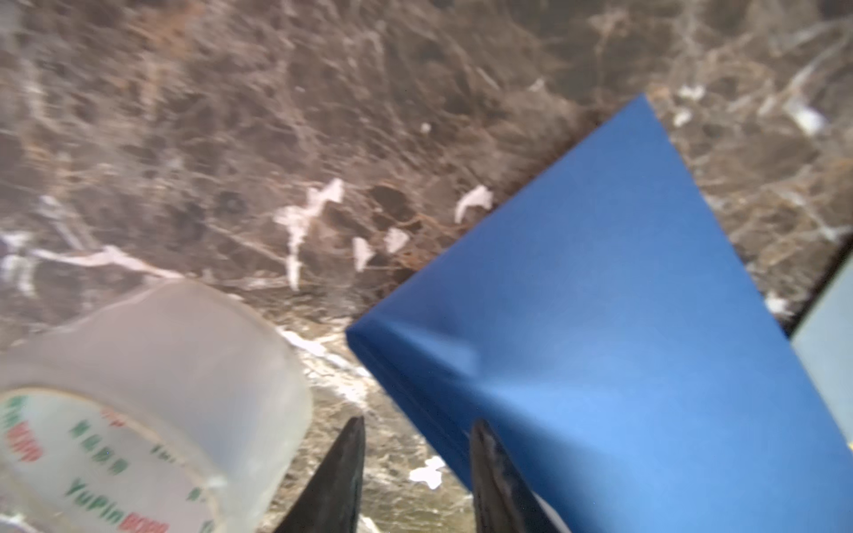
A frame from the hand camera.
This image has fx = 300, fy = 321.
How far must the fingertips go to be at the dark blue envelope? Answer in meters. -> roughly 0.06 m
